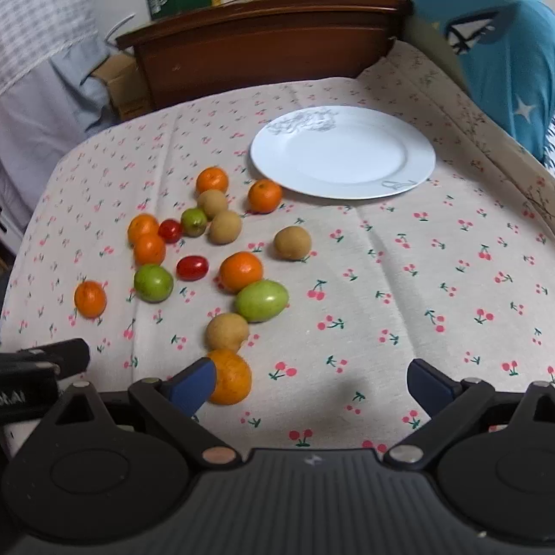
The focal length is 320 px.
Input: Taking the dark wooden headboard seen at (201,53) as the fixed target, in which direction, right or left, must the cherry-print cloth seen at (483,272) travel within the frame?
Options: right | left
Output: left
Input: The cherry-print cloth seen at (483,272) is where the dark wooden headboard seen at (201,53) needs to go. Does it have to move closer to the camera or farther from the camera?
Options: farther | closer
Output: closer
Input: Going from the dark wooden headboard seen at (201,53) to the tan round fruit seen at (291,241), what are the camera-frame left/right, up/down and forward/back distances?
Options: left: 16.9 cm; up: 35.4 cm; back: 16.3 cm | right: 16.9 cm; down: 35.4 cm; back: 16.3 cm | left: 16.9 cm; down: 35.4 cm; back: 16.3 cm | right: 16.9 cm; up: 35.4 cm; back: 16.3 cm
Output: right: 16.9 cm; down: 35.4 cm; back: 16.3 cm
